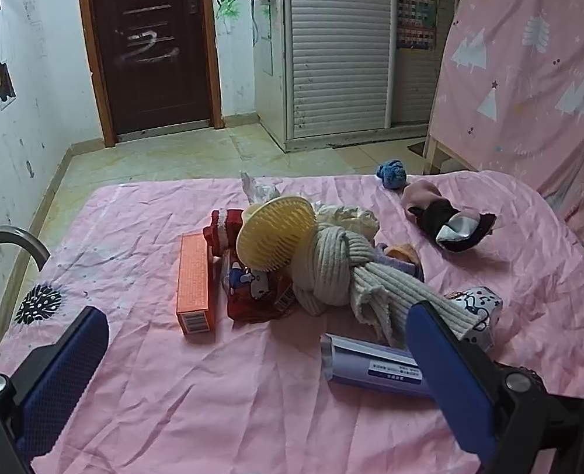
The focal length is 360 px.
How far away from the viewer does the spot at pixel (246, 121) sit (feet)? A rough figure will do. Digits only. 9
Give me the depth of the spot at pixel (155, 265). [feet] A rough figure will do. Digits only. 1
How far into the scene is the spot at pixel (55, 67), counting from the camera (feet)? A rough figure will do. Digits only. 6
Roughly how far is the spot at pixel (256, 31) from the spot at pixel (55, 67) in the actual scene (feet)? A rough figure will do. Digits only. 5
